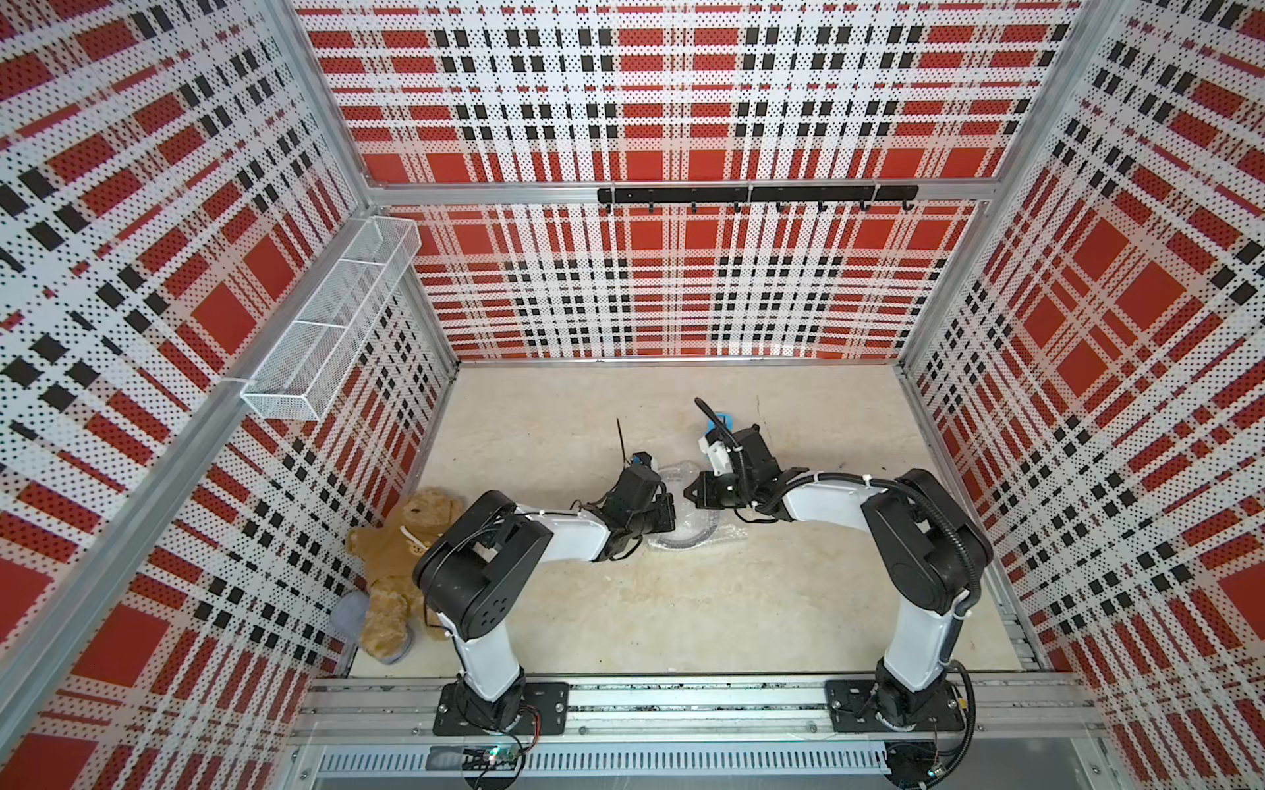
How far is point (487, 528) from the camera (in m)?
0.547
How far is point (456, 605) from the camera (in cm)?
47.1
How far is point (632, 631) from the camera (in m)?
0.830
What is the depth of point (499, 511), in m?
0.523
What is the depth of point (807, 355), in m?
1.271
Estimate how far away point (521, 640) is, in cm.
82.9
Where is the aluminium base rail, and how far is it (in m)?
(673, 727), 0.747 m
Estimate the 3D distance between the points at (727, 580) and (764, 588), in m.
0.068
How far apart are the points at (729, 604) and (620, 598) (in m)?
0.195
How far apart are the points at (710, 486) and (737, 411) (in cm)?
31.7
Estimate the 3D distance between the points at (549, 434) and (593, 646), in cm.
46.4
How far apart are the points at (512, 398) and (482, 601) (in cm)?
75.9
